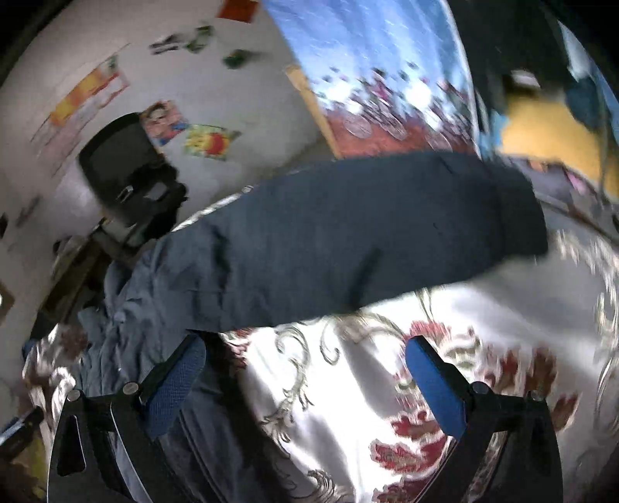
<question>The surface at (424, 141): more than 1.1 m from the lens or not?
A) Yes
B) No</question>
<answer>B)</answer>
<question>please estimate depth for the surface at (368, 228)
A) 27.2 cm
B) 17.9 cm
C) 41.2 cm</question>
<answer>B)</answer>
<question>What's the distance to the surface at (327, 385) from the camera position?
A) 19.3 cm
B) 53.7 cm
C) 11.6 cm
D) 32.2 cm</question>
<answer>A)</answer>
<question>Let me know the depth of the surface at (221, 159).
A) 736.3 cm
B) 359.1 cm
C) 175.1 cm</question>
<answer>C)</answer>
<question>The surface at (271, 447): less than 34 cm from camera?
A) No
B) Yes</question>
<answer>B)</answer>
